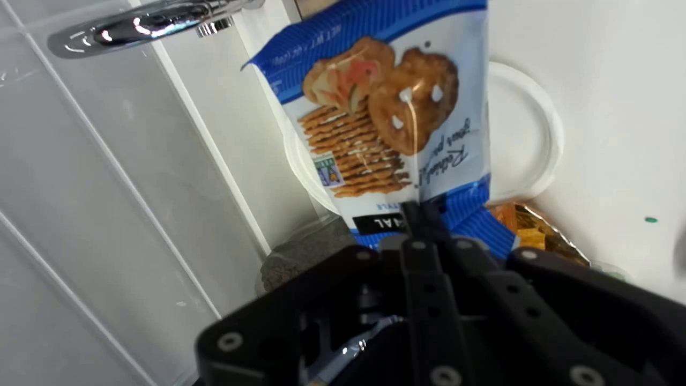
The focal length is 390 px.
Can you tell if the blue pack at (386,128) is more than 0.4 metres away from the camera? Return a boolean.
False
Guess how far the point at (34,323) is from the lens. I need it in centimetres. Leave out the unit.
36.8
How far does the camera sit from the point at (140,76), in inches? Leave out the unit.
16.5
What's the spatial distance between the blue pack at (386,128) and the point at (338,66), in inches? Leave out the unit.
1.1
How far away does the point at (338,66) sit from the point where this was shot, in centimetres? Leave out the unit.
14.7
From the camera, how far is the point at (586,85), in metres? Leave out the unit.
0.306
